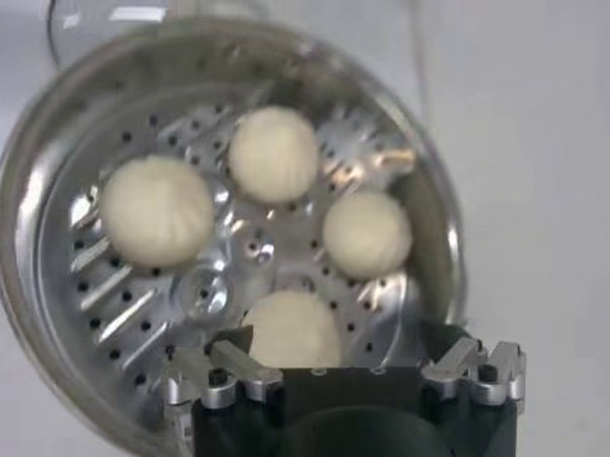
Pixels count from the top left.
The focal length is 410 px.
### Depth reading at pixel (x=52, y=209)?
The range from the camera to pixel (x=52, y=209) is 0.269 meters.

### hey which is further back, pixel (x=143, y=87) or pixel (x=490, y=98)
Of pixel (x=143, y=87) and pixel (x=490, y=98), the one with the larger depth is pixel (x=490, y=98).

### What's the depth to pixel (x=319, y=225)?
Measured from the camera, pixel (x=319, y=225) is 0.347 meters away.

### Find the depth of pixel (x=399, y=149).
Pixel (x=399, y=149) has a depth from the camera of 0.356 meters.

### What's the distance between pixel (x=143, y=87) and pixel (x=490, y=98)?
The estimated distance from pixel (x=490, y=98) to pixel (x=143, y=87) is 0.448 meters.

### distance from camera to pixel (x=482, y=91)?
The camera sees pixel (x=482, y=91) at a depth of 0.562 meters.

